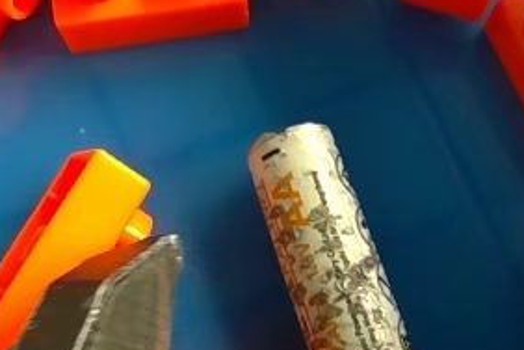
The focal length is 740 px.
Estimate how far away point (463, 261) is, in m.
0.117
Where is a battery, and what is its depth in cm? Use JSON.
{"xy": [350, 317], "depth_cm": 10.1}
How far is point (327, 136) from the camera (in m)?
0.110
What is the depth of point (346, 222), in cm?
10.5
